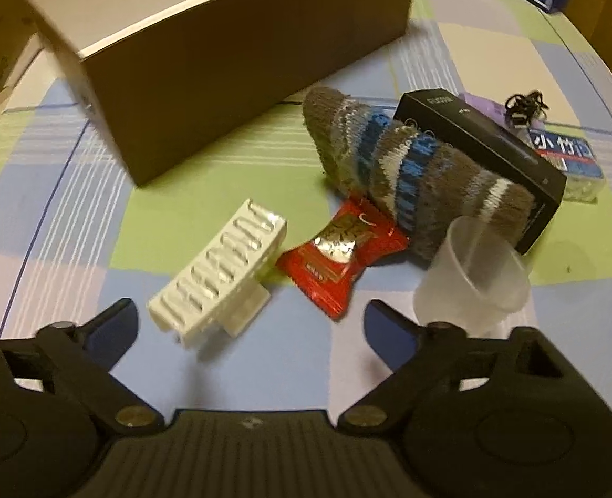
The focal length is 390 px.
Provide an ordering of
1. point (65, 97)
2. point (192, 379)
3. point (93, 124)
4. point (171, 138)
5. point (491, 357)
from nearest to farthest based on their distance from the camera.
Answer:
point (491, 357), point (192, 379), point (171, 138), point (93, 124), point (65, 97)

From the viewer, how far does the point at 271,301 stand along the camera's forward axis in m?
0.24

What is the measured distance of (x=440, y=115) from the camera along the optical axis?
235 millimetres

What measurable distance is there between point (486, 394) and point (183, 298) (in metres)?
0.15

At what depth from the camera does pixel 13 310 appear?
217 mm

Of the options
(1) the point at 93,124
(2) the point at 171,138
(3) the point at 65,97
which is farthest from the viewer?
(3) the point at 65,97

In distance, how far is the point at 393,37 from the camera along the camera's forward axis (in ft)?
1.24

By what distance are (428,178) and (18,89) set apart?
442 millimetres

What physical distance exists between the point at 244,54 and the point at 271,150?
0.259 feet

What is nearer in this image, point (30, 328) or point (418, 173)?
point (418, 173)

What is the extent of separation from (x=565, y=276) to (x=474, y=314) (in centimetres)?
14.2

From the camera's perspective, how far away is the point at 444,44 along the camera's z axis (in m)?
0.39

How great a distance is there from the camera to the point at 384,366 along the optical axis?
0.22 meters

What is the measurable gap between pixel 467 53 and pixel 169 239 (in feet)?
1.24

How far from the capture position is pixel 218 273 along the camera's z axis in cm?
19.8

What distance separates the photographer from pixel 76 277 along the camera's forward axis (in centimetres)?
23.5

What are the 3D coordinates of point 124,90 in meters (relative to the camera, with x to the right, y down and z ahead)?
(-0.108, -0.095, 0.204)

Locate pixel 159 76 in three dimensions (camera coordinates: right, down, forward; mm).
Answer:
(-90, -108, 217)

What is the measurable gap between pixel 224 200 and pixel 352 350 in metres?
0.14

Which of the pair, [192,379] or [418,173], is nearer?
[418,173]

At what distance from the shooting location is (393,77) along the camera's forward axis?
1.163 ft

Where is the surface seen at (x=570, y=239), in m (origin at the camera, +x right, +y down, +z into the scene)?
(0.221, -0.001, 0.272)
